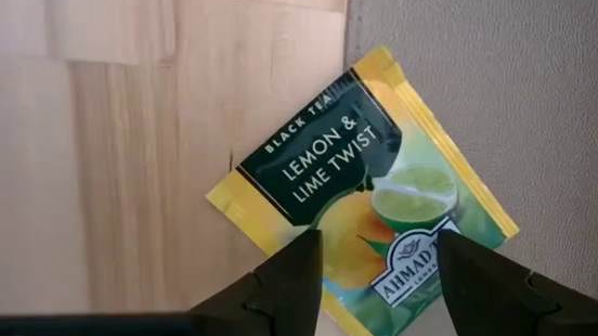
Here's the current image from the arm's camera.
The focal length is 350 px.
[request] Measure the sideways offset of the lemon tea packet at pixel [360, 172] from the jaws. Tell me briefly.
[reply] About 7 millimetres to the left.
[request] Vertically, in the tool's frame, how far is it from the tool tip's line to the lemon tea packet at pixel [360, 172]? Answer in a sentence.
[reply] Offset is 25 millimetres up.
